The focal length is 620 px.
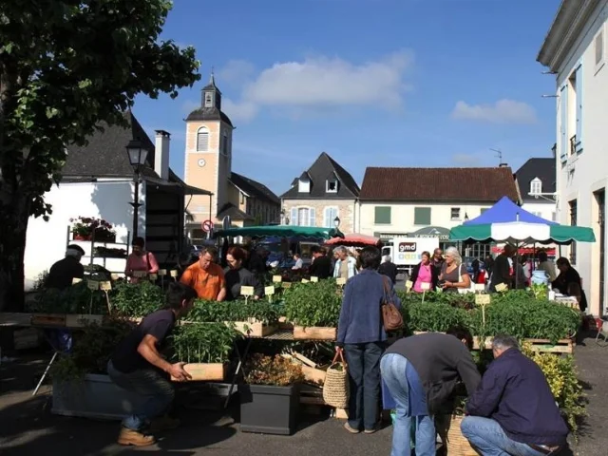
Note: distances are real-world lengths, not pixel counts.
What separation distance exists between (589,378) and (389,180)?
42790mm

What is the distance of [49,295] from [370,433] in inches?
140

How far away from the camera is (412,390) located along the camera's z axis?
4359mm

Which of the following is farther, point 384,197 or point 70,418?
point 384,197

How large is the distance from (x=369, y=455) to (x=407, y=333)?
4.35 ft

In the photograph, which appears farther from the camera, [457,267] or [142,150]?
[142,150]

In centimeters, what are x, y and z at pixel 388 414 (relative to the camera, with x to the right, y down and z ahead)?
(80, 177, 589)

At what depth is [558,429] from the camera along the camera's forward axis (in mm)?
3932

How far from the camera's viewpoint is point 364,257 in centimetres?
555

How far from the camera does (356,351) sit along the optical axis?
5.43 m

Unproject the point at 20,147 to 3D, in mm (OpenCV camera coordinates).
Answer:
(-3821, -1082, 8383)

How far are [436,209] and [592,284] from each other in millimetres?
35091

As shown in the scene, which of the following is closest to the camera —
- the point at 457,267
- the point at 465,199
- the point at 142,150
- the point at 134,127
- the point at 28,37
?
the point at 28,37

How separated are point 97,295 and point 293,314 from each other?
208 centimetres

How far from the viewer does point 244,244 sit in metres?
15.4

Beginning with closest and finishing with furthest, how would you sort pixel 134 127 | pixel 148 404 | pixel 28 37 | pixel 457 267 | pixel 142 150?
pixel 148 404, pixel 28 37, pixel 457 267, pixel 142 150, pixel 134 127

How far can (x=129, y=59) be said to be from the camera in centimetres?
803

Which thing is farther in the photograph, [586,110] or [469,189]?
[469,189]

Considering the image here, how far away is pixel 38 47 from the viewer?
6891 mm

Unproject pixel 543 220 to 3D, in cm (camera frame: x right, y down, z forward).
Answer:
(400, -12, 1038)

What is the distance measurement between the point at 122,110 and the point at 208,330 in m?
5.12

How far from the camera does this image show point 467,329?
5711mm

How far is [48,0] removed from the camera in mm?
5590
